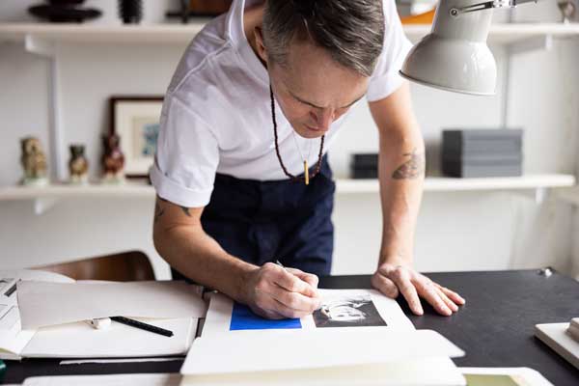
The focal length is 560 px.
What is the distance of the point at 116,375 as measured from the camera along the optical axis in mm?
712

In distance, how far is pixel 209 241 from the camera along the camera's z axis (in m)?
1.08

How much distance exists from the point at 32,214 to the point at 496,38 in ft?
6.33

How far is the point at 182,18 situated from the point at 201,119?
3.57 ft

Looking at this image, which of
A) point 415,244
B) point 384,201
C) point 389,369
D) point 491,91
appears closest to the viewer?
point 389,369

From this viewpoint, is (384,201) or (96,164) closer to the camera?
(384,201)

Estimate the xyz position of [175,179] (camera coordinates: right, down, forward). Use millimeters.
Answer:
(-223, -27, 1086)

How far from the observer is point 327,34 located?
80 cm

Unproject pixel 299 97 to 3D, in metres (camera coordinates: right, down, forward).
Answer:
(0.02, -0.15, 0.90)

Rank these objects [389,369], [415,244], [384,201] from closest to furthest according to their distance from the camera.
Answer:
[389,369] < [384,201] < [415,244]

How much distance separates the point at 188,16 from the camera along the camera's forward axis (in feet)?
6.86

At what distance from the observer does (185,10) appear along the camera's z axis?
2018mm

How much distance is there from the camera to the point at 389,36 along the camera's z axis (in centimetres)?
119

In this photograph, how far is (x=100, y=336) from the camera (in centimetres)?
82

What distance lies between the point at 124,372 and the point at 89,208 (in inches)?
64.4

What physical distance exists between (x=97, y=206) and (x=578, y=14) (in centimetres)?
205

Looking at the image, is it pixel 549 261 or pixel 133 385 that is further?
pixel 549 261

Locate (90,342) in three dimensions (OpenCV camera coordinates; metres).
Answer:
(-0.29, 0.22, 0.80)

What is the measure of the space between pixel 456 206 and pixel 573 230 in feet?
1.84

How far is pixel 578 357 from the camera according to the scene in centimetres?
73

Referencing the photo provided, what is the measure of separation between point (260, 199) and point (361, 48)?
0.62m

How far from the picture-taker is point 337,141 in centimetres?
228

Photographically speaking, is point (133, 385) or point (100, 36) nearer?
point (133, 385)
